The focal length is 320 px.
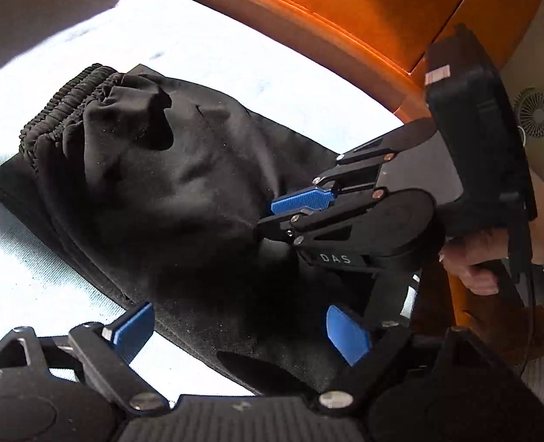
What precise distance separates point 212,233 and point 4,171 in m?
0.188

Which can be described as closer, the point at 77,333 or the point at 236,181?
the point at 77,333

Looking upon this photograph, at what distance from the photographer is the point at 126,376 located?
0.065 meters

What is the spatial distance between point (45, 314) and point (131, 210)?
0.342 ft

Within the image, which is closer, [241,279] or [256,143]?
[241,279]

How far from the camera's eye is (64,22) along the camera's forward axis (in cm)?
35.6

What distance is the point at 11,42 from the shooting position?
0.982 ft

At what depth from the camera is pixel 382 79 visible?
463 mm

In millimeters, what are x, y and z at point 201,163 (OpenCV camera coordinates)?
(-54, -45, 243)

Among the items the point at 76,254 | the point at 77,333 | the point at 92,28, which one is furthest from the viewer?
the point at 92,28

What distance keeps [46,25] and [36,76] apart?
0.152 metres

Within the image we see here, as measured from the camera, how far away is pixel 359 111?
0.461 meters

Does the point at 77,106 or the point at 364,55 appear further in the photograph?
the point at 364,55

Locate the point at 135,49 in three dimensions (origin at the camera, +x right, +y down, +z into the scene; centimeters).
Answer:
(-17.9, -23.6, 36.6)

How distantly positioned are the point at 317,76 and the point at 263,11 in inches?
6.14

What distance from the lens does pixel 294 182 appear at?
272 mm

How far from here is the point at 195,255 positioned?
0.691ft

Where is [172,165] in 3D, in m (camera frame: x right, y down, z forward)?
(-0.075, -0.043, 0.235)

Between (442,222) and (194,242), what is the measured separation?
155 mm

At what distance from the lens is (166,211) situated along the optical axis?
0.710 ft

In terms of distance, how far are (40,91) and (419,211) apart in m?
0.389

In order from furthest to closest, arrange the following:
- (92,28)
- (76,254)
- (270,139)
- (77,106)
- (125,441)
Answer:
1. (92,28)
2. (270,139)
3. (77,106)
4. (76,254)
5. (125,441)

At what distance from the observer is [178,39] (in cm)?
40.8
